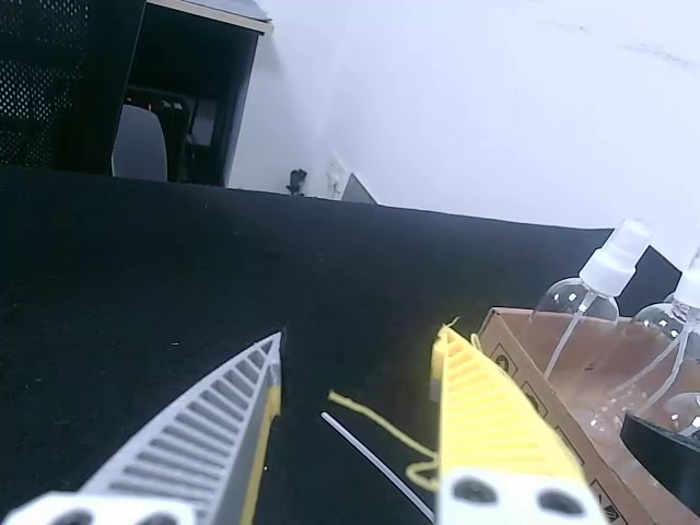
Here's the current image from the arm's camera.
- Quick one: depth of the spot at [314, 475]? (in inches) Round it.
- Approximately 10in.
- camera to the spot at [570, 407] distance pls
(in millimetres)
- I'd estimate 350mm.
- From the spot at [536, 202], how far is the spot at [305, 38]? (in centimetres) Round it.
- About 124cm, straight-line.
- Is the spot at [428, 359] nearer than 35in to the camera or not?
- yes
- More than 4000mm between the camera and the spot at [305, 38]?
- no
